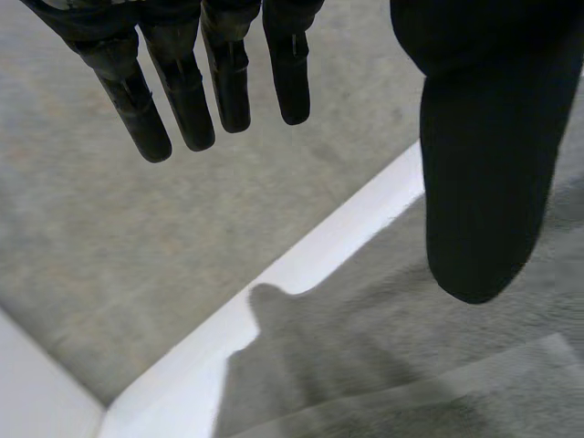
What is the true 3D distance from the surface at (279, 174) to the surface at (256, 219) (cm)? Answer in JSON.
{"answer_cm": 9.6}
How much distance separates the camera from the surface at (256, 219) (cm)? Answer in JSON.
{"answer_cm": 67.5}
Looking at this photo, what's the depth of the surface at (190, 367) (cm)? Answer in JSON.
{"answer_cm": 51.2}
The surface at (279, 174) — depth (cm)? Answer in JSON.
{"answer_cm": 68.4}
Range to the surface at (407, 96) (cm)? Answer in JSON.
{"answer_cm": 75.3}
